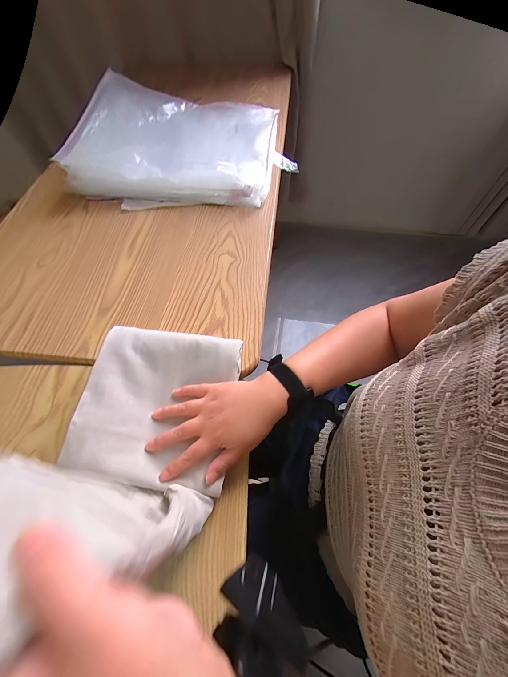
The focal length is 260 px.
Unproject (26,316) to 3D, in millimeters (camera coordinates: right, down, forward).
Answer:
(-393, -38, 452)

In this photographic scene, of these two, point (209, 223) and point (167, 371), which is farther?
point (209, 223)

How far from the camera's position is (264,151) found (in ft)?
1.922

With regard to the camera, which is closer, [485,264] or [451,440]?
[451,440]

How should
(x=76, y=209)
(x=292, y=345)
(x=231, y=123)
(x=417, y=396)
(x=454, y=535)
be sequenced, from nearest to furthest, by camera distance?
(x=454, y=535), (x=417, y=396), (x=76, y=209), (x=231, y=123), (x=292, y=345)

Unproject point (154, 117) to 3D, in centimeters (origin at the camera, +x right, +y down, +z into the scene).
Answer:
(-25.1, -55.8, 65.8)

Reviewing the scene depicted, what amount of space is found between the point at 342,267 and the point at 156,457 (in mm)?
1327

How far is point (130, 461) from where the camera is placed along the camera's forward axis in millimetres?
312

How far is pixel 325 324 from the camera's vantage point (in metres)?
1.355

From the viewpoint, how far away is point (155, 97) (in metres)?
0.675

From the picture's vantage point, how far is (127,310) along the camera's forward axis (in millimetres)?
449

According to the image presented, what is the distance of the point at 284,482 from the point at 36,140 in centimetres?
163.6

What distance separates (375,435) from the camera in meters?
0.222

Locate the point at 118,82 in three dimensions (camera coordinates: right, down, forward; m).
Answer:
(-0.331, -0.629, 0.639)

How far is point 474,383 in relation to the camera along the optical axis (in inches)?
6.89

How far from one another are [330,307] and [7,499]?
1.452 meters

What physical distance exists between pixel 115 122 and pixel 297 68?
72.1 cm

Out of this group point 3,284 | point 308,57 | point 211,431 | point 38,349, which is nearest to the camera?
point 211,431

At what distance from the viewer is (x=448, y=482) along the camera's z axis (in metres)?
0.170

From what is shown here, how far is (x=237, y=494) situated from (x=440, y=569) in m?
0.222

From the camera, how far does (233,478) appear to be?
330 mm

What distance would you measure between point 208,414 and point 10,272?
1.636 feet
